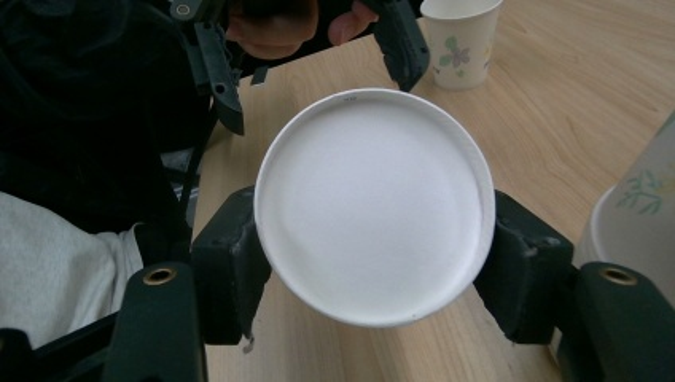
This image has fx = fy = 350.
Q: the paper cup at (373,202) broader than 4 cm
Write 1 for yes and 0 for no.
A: 1
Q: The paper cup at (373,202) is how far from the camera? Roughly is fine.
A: 8 cm
